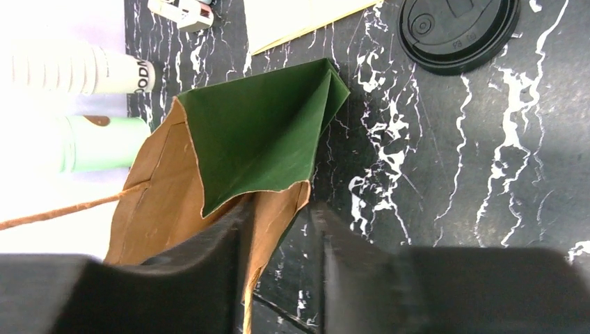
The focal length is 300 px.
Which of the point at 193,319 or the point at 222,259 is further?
the point at 222,259

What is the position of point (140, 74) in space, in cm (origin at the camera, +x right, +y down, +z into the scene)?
(-28.7, -17.7, 55.6)

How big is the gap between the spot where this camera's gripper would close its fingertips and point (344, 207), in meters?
0.215

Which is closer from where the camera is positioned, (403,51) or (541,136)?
(541,136)

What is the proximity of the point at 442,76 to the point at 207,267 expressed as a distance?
0.279 metres

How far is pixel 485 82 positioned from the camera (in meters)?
0.255

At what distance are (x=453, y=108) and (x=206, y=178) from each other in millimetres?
233

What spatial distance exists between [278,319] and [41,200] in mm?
544

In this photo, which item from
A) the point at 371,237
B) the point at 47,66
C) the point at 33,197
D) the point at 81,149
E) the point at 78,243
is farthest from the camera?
the point at 78,243

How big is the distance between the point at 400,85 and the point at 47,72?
0.503 m

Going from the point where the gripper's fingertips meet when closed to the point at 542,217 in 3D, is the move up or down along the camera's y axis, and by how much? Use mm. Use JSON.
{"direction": "down", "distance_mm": 21}

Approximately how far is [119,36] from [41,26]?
12.9 centimetres

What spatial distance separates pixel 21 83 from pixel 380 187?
521mm

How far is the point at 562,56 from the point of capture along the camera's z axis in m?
0.224

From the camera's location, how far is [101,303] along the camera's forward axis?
0.036 m

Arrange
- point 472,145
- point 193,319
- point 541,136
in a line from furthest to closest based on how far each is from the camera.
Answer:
point 472,145 > point 541,136 > point 193,319

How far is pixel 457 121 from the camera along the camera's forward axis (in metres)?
0.272

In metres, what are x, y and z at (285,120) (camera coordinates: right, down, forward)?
(-0.007, -0.034, 0.202)

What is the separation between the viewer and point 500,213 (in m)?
0.258

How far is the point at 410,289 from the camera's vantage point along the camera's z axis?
0.033m

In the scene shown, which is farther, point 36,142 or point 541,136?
point 36,142

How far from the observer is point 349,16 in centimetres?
32.4

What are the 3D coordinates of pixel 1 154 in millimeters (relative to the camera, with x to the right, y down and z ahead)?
(-544, -30, 551)

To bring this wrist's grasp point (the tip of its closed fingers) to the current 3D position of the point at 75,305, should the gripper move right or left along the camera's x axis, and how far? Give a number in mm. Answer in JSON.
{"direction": "left", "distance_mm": 16}

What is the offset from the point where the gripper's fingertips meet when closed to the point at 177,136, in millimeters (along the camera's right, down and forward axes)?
(-51, -34, 1)

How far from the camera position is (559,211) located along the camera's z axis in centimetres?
23.4

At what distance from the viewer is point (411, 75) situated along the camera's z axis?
0.957 ft
